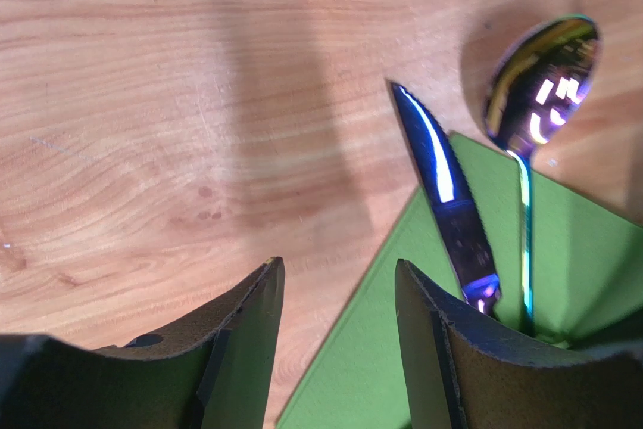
To nudge the blue serrated metal knife at <443, 177> with the gripper, which way should the gripper head, right or left, from the camera's view? Format: JSON
=> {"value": "right"}
If a grasp were aimed at the exact centre of this view, on which side of the napkin at <609, 264> would the gripper close, left or right? Format: JSON
=> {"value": "left"}
